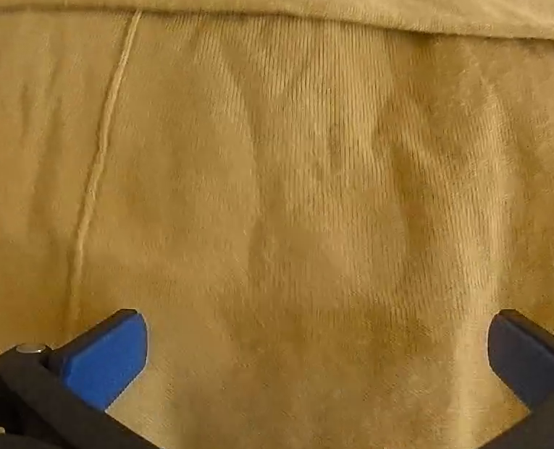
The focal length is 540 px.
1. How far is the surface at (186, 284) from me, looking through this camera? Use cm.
roughly 15.3 cm
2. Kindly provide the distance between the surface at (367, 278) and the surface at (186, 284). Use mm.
roughly 52 mm
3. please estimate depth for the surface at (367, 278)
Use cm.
roughly 15.3 cm
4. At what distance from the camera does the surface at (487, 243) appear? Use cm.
roughly 15.9 cm
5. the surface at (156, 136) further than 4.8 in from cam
yes
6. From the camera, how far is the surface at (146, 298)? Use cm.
roughly 15.1 cm
